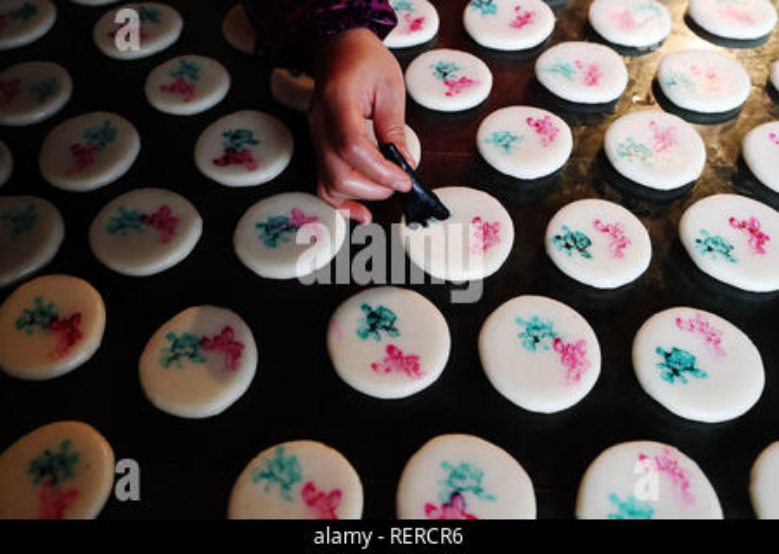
Q1. Please determine how far apart the spot at pixel x=279, y=312 and the cake with pink design at x=646, y=485 are. Use centimetres. Use a full sentence.
A1. In the real scene, the spot at pixel x=279, y=312 and the cake with pink design at x=646, y=485 are separated by 25.5 cm, point to point.

Q2. Please determine how far apart the spot at pixel x=347, y=177 and the spot at pixel x=89, y=371 are. Use centimetres. Use a full sentence.
A2. In the real scene, the spot at pixel x=347, y=177 and the spot at pixel x=89, y=371 are separated by 20.7 cm, point to point.

Q3. What's the camera depth reading for the cake with pink design at x=646, y=485? Use centimetres. Use a full sentence.
A3. Seen from the camera, the cake with pink design at x=646, y=485 lies at a depth of 47.2 cm.

Q4. ok so the spot at pixel x=251, y=144 and the spot at pixel x=347, y=177, which one is further away from the camera in this shot
Use a full sentence.
A4. Measured from the camera, the farther of the spot at pixel x=251, y=144 and the spot at pixel x=347, y=177 is the spot at pixel x=251, y=144.

Q5. For this image, determine the depth of the spot at pixel x=279, y=312. Use centimetres. Use a full sentence.
A5. The spot at pixel x=279, y=312 lies at roughly 53.5 cm from the camera.

